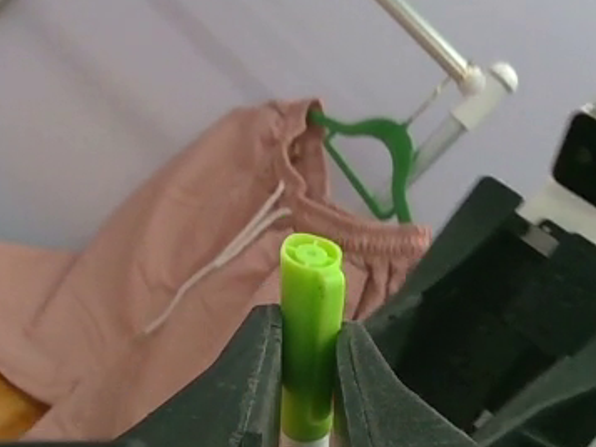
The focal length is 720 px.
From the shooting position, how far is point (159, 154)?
912 millimetres

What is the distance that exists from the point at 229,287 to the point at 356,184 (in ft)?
0.527

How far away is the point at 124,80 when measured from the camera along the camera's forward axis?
3.018 ft

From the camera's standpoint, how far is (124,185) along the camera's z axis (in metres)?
0.924

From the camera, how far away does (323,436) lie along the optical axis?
0.472ft

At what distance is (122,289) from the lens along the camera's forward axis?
77.7 centimetres

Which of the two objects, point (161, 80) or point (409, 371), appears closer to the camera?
point (409, 371)

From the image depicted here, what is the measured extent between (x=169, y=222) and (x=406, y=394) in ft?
2.305

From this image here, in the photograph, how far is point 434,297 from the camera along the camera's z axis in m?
0.300

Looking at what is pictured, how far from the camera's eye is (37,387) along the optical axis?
0.729 m

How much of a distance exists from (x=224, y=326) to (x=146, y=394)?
103 mm

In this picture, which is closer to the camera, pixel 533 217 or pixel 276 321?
pixel 276 321

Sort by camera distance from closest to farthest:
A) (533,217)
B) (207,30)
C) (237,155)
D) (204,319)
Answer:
1. (533,217)
2. (204,319)
3. (237,155)
4. (207,30)

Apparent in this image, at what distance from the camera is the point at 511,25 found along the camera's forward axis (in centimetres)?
79.8

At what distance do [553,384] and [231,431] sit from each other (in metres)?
0.206

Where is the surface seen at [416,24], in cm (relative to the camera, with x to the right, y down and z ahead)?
(10.5, -17.6, 64.0)

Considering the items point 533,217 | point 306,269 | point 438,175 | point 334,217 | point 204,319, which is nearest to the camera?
point 306,269

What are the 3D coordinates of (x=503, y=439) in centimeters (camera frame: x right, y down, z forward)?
(7.0, 7.4, 24.2)

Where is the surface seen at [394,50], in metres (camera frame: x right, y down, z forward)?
(0.112, -0.200, 0.837)

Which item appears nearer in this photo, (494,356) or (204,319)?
(494,356)

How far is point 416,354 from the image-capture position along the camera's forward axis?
316 mm

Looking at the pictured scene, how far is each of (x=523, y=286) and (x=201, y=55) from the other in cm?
66.3

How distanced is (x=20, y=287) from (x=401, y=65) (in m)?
0.502
